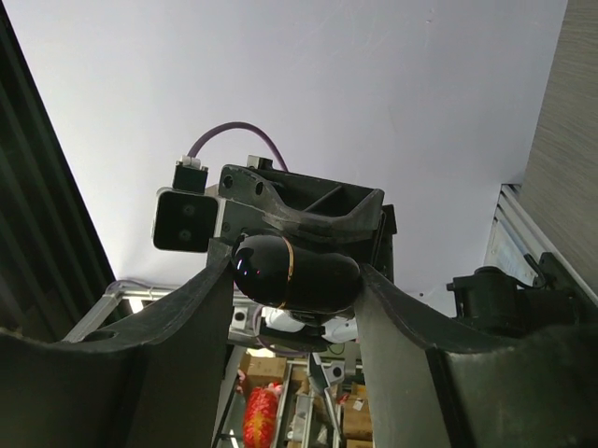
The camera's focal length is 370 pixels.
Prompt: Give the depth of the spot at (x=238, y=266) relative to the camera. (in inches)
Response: 5.0 inches, roughly.

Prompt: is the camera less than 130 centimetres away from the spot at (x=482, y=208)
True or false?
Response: True

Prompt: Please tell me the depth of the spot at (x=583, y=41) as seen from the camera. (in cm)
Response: Roughly 45.8 centimetres from the viewpoint.

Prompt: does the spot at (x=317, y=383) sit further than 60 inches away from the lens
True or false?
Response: False

